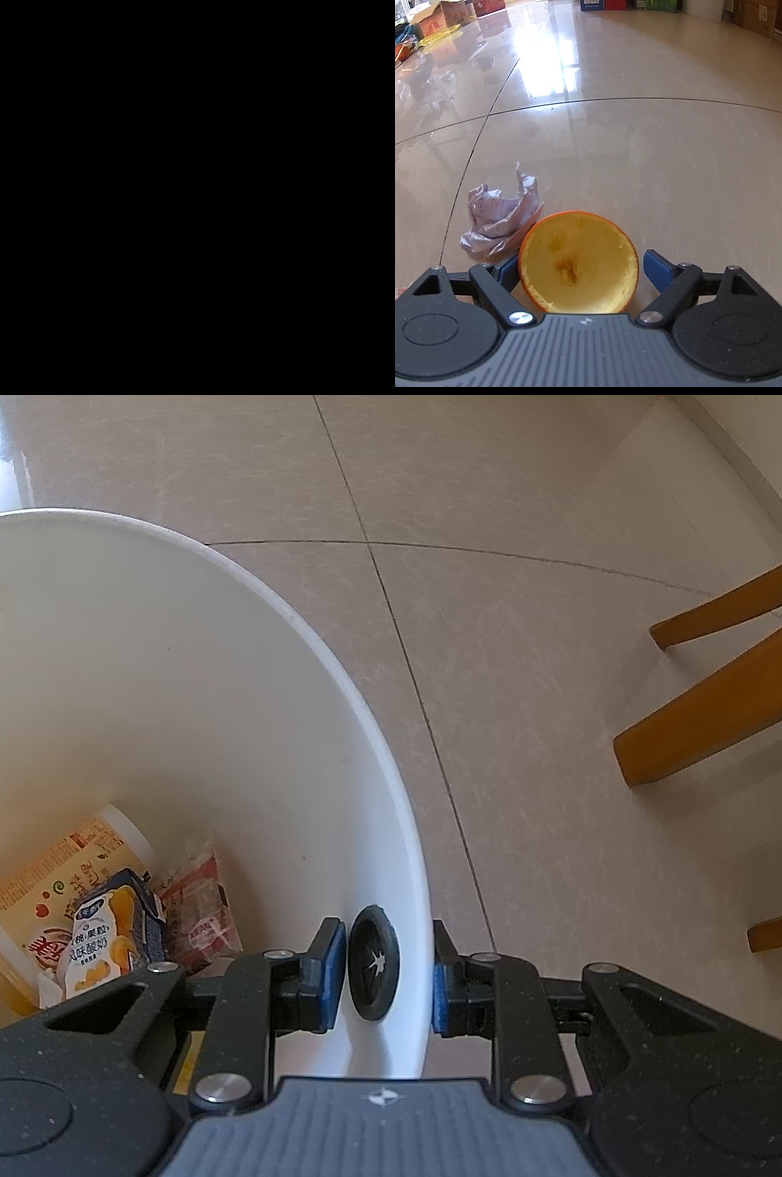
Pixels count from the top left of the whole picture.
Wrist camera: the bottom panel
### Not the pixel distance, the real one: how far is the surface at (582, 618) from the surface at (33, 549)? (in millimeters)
633 mm

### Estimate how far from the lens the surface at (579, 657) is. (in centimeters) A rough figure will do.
61 cm

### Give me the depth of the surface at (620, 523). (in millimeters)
789 mm

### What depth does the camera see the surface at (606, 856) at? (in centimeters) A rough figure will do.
52 cm

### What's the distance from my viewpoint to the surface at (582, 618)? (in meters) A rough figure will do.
0.64 m

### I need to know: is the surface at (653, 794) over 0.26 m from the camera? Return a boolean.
true

